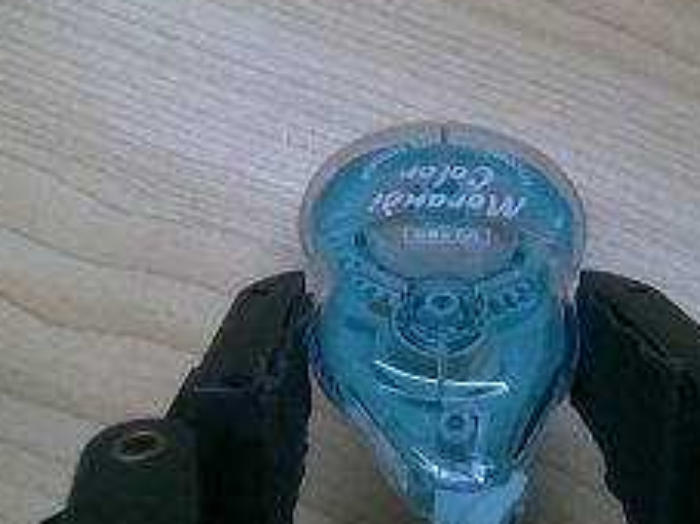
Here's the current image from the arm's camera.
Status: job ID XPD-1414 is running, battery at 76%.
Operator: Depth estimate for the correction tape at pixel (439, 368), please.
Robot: 0.084 m.
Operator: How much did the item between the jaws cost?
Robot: Can't tell from the photo.
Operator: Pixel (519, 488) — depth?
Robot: 0.077 m.
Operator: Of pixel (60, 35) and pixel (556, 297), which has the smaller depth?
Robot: Pixel (556, 297).
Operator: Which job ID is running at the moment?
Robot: The job ID running is XPD-1414.
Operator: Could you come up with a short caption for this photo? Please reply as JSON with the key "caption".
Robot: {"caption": "A translucent blue correction tape dispenser between two dark gripper jaws"}
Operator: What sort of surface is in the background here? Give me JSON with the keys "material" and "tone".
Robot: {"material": "wood or wood-look", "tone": "light"}
